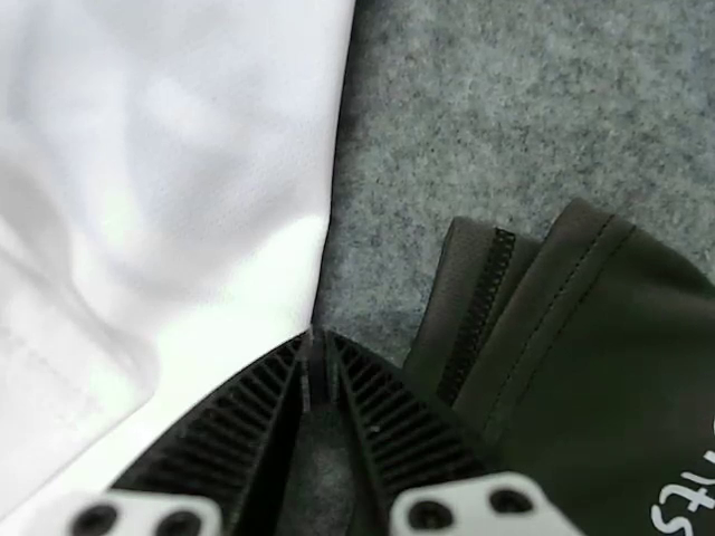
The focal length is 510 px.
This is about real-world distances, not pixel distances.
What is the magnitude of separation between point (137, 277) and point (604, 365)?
12.8 centimetres

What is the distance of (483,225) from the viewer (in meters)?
0.147

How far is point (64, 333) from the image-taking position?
0.131 metres

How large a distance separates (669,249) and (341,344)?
3.86 inches

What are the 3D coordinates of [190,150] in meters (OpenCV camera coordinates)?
(-0.039, -0.028, 0.129)

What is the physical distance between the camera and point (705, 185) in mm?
150

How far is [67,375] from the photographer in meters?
0.131

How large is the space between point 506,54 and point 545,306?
7.5cm

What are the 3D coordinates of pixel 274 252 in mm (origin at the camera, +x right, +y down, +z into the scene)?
(-19, -2, 137)

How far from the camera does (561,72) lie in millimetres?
151

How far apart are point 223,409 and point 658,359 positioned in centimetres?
11.8

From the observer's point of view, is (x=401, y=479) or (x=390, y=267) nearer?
(x=401, y=479)

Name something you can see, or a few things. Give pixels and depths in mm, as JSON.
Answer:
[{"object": "white shirt", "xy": [169, 168], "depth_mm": 129}]

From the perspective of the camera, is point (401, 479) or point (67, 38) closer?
point (401, 479)

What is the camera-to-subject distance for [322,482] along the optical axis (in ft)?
0.467

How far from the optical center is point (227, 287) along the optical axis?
136 mm

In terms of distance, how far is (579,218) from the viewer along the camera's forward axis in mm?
147
